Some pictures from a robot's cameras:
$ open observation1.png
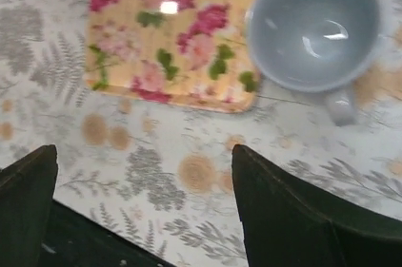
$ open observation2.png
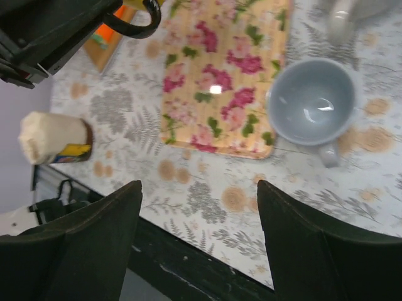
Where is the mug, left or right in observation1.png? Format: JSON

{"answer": "right"}

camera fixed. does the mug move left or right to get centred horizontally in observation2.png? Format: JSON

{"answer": "left"}

